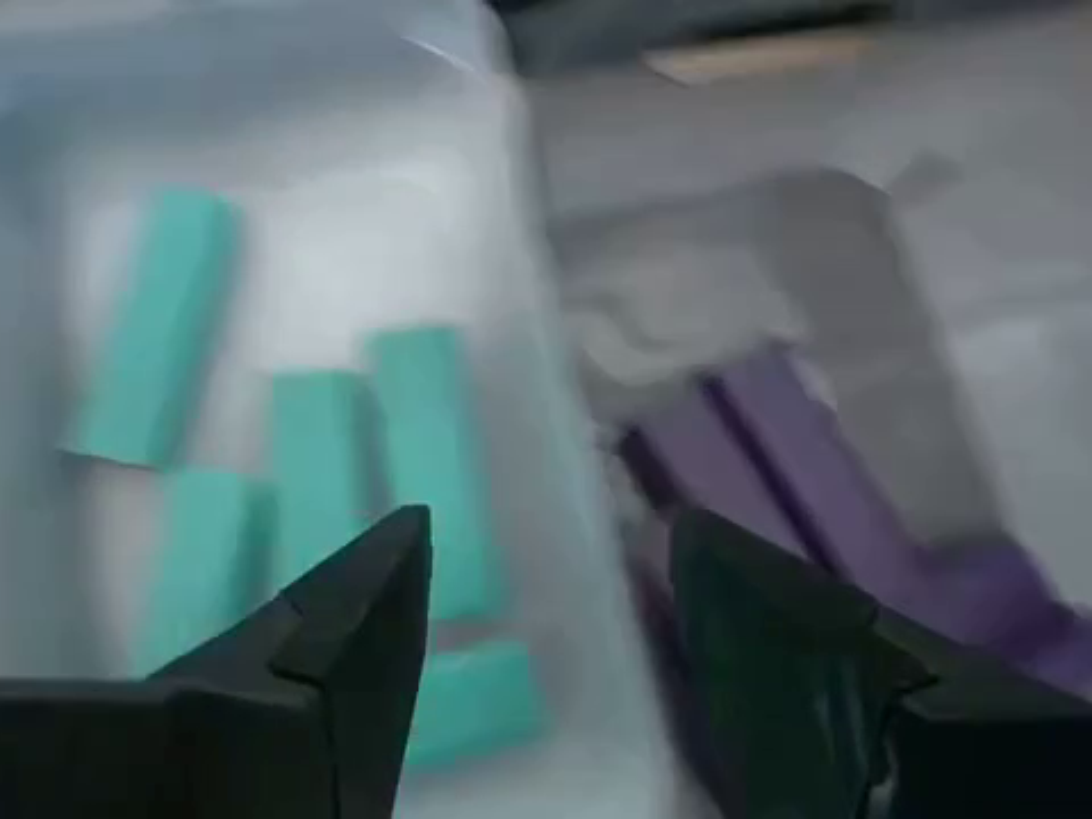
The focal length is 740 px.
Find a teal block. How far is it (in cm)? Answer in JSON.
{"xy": [139, 406], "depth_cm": 19.2}
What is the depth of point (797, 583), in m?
0.077
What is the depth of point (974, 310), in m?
0.228
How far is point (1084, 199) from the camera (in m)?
0.238
